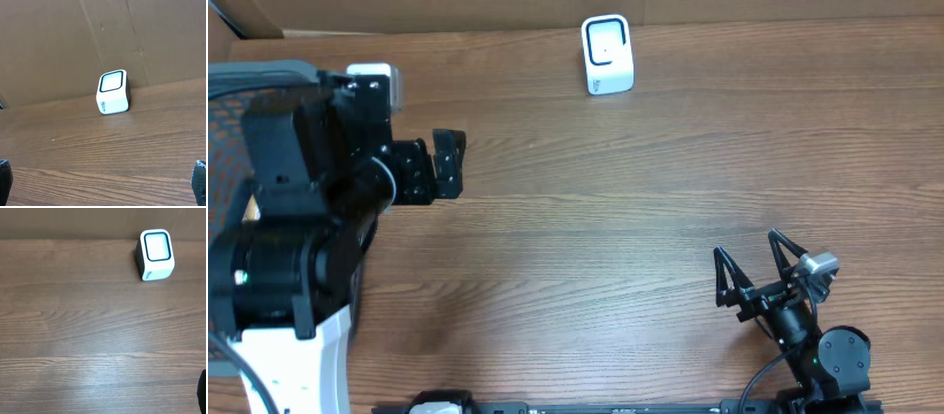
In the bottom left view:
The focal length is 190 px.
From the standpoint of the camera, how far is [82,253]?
0.607 m

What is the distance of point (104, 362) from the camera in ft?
1.574

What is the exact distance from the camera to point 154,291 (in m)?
0.579

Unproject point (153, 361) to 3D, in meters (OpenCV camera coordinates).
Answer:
(0.127, 0.128, 0.495)

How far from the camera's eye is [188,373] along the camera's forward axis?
0.492m

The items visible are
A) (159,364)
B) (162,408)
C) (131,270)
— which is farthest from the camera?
(131,270)

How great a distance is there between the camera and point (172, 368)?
49.4 centimetres

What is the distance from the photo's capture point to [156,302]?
0.566m

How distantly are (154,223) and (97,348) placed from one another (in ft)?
1.397

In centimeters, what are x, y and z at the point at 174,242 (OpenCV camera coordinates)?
(24.2, -23.5, 66.9)

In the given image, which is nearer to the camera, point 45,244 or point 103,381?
point 103,381

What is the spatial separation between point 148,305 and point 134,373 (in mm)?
197

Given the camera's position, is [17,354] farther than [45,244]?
No

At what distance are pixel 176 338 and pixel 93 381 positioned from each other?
249 millimetres

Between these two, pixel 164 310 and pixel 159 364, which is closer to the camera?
pixel 159 364

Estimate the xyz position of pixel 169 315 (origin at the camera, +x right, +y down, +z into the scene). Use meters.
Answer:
(0.189, 0.013, 0.553)

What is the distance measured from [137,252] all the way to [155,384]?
1.218ft

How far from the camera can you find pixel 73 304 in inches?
21.04

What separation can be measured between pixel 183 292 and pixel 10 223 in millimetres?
567

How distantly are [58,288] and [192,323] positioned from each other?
391 mm

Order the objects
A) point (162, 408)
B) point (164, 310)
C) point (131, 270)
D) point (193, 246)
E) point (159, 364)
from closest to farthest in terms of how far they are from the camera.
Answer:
point (162, 408) < point (159, 364) < point (164, 310) < point (131, 270) < point (193, 246)

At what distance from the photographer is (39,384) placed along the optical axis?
1.448ft

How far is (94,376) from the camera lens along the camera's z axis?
464mm
